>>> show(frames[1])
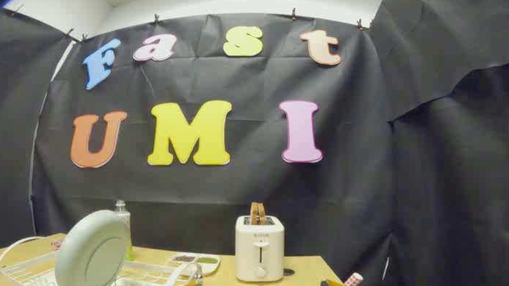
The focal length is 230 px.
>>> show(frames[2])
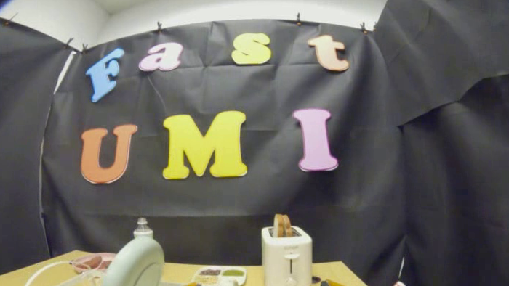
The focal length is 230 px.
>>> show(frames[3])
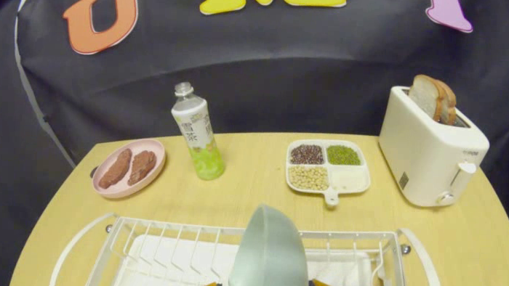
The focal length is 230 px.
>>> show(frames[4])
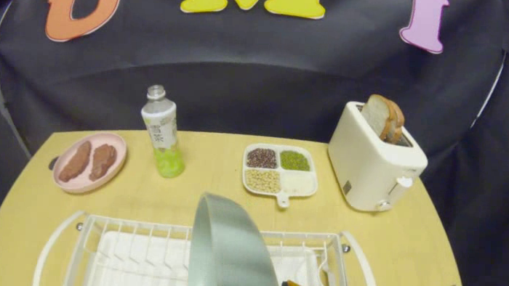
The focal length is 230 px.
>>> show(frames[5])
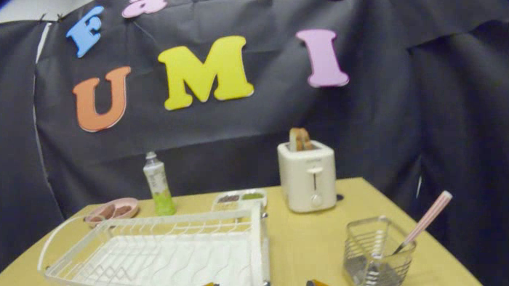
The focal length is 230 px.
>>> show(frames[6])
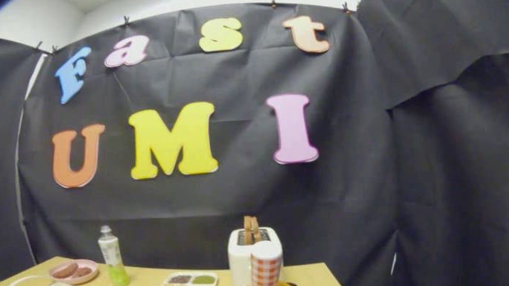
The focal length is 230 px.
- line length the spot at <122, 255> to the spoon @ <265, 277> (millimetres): 950
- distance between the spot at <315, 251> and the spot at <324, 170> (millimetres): 367
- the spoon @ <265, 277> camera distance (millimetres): 87
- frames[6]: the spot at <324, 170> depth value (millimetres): 878
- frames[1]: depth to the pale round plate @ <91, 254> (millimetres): 248
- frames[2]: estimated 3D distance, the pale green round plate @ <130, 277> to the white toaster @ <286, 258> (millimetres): 379
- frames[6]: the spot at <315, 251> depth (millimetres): 789
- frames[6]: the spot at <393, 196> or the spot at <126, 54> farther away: spot at <126, 54>
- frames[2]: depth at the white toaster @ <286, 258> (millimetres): 492
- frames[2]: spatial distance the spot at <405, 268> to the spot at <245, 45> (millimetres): 1482
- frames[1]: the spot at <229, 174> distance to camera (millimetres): 925
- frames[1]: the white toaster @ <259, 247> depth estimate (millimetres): 494
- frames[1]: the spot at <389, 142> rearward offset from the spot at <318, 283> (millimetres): 497
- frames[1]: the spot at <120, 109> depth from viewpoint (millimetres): 982
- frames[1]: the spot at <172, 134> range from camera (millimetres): 968
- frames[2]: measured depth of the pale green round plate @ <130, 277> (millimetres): 235
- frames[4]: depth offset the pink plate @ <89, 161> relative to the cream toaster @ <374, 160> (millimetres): 113
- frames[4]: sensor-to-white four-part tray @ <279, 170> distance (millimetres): 528
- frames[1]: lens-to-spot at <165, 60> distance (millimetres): 1076
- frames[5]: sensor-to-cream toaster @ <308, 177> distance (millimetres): 532
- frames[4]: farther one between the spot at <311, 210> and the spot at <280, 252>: spot at <311, 210>
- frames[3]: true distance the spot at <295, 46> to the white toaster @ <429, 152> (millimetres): 424
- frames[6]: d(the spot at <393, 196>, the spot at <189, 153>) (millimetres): 838
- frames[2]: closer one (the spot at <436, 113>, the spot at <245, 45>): spot at <436, 113>
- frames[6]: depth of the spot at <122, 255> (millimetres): 733
